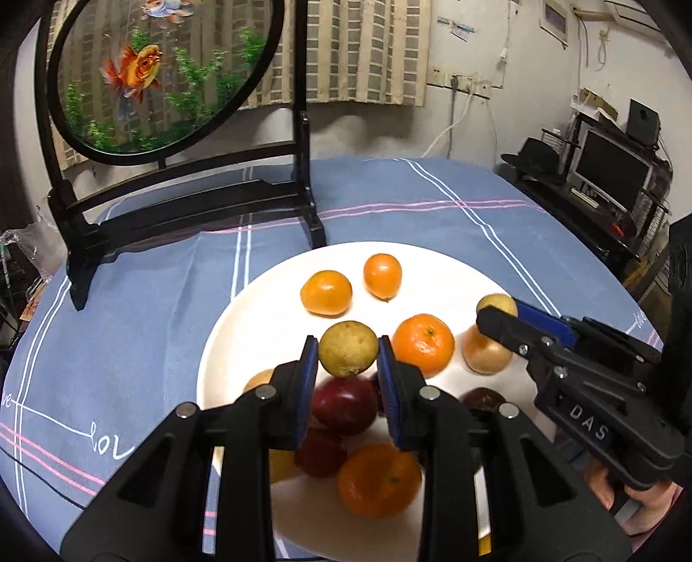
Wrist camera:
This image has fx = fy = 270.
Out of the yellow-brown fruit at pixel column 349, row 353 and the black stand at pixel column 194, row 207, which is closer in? the yellow-brown fruit
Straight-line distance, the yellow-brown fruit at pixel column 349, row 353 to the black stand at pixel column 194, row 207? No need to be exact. 29 centimetres
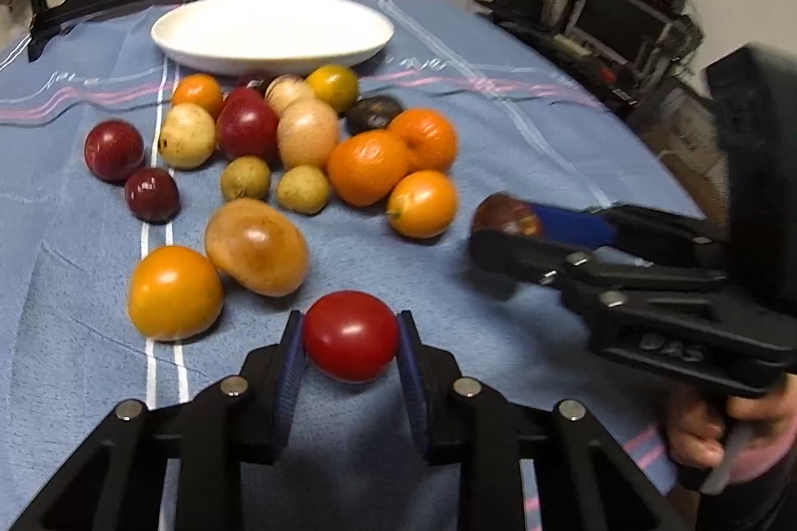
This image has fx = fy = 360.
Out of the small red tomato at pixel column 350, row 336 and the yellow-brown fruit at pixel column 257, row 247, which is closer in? the small red tomato
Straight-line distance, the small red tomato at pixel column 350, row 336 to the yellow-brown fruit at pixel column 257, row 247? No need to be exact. 5 centimetres
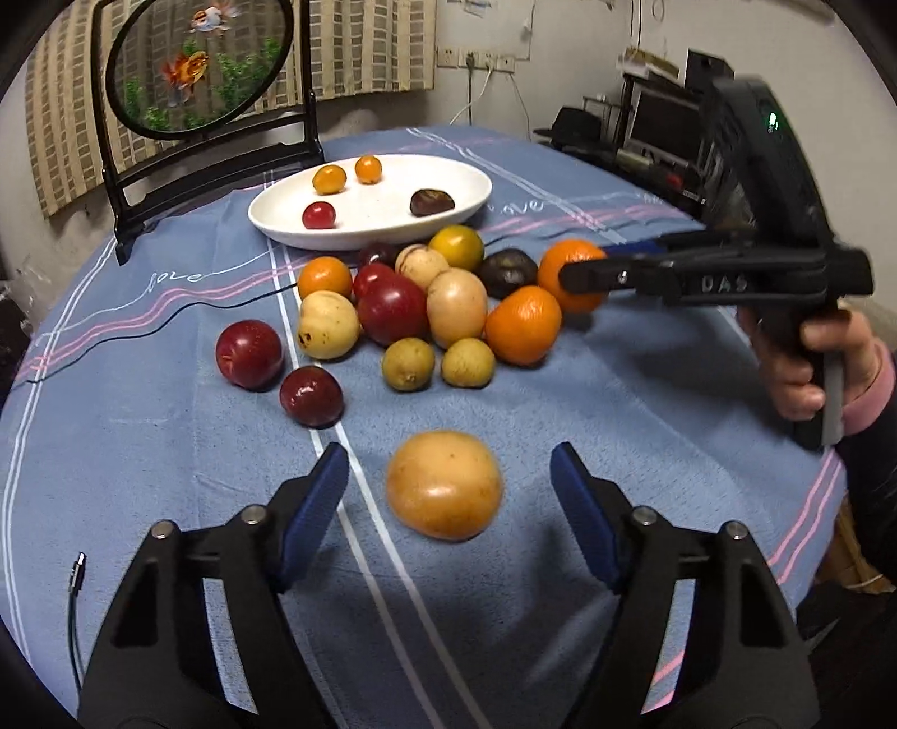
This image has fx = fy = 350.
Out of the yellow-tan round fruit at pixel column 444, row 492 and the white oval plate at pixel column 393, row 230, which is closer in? the yellow-tan round fruit
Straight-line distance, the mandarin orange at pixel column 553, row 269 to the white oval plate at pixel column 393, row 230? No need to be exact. 12 centimetres
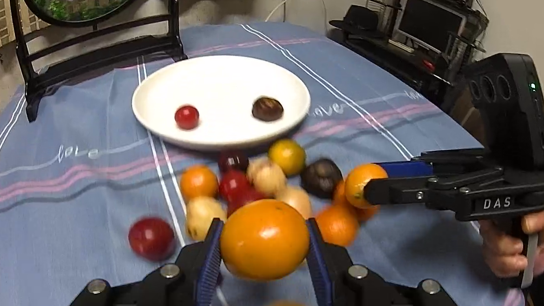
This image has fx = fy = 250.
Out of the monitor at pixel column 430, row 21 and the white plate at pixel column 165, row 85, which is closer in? the white plate
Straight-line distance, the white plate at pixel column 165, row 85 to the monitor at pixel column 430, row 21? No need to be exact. 153 centimetres
